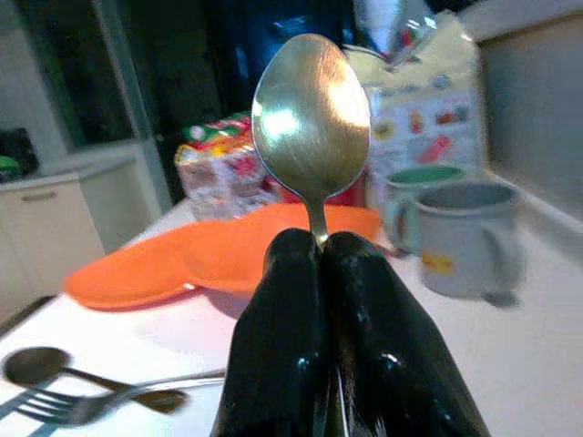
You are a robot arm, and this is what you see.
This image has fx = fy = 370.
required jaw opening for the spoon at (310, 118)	0.042 metres.
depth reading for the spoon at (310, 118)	0.122 metres.
